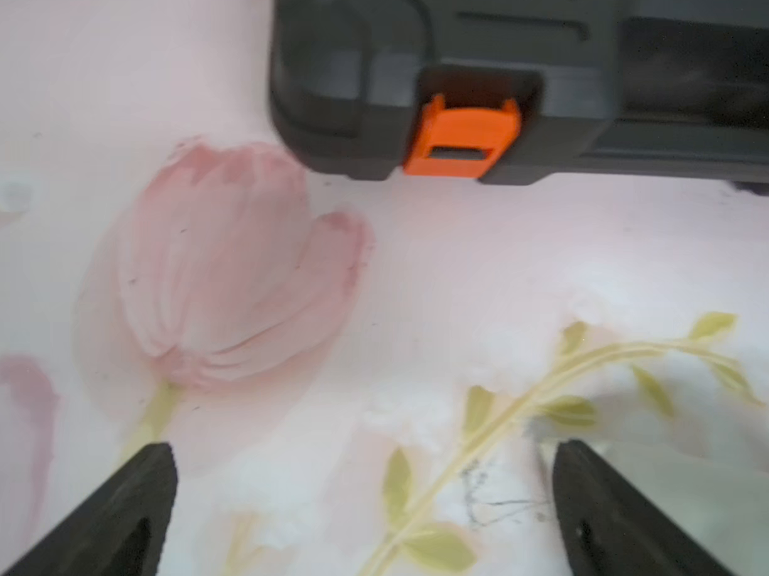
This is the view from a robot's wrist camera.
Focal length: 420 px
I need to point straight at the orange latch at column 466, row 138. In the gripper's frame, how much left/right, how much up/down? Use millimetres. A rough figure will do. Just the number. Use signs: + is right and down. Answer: [38, -44]
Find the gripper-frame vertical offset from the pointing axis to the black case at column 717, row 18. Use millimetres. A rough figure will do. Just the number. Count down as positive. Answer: -81
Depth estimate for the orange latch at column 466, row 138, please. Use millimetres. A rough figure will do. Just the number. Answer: 159
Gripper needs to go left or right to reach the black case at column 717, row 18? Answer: right
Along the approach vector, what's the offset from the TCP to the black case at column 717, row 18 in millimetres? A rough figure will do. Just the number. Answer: 126
